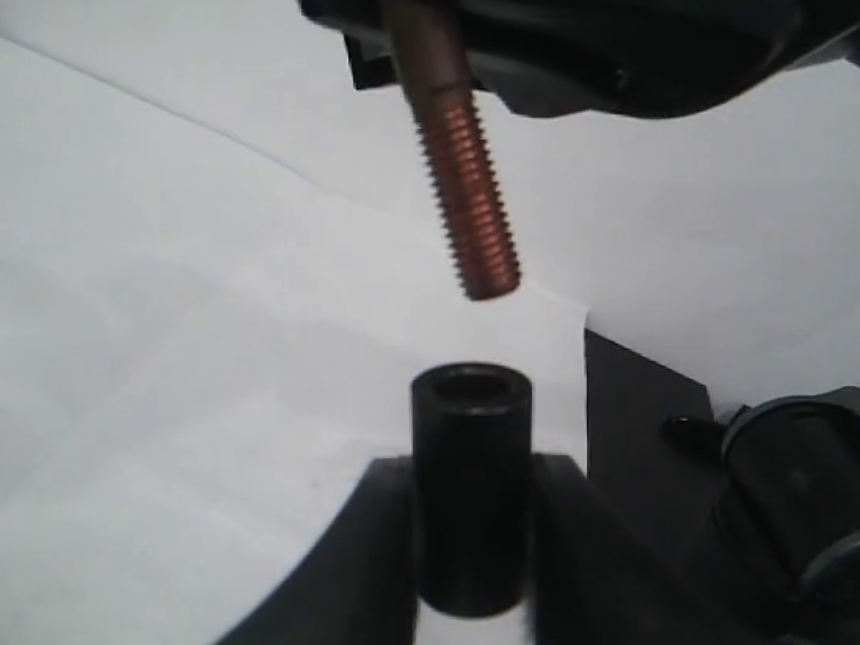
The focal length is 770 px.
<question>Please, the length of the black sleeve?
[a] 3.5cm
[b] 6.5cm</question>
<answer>[a] 3.5cm</answer>
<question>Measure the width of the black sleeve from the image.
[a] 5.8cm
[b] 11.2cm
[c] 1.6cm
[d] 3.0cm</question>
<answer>[c] 1.6cm</answer>
